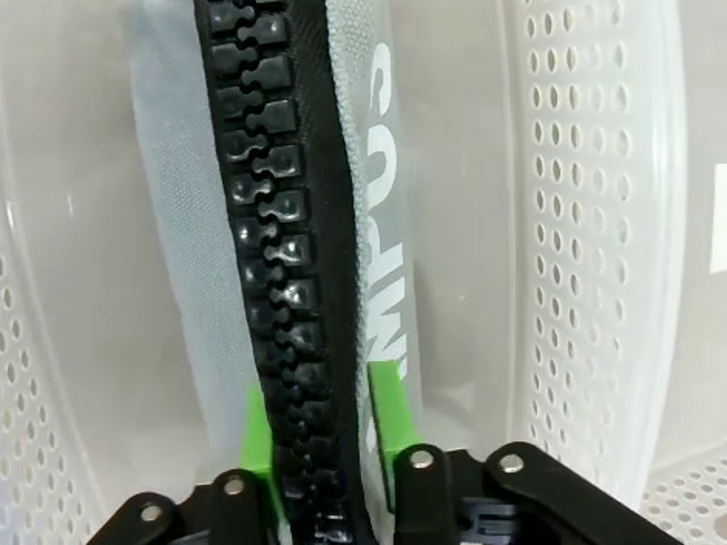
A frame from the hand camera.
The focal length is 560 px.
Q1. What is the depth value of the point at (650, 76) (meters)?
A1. 0.122 meters

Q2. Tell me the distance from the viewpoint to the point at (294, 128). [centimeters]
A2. 9.5 centimeters

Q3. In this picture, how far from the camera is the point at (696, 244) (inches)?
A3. 8.7 inches

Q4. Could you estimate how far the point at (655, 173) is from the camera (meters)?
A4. 0.130 meters

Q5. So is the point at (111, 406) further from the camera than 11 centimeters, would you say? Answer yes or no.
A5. yes

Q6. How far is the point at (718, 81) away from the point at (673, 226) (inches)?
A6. 4.8 inches

